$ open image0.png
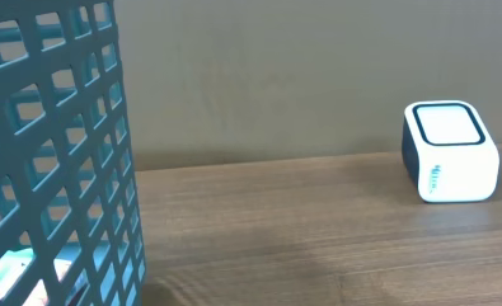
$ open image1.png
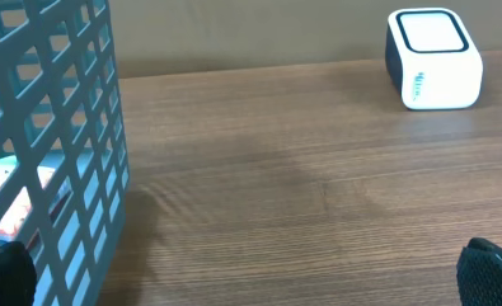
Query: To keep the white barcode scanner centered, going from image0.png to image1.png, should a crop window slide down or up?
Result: Up.
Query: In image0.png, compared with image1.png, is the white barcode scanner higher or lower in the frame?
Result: Lower.
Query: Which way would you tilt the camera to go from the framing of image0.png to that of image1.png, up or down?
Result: Down.
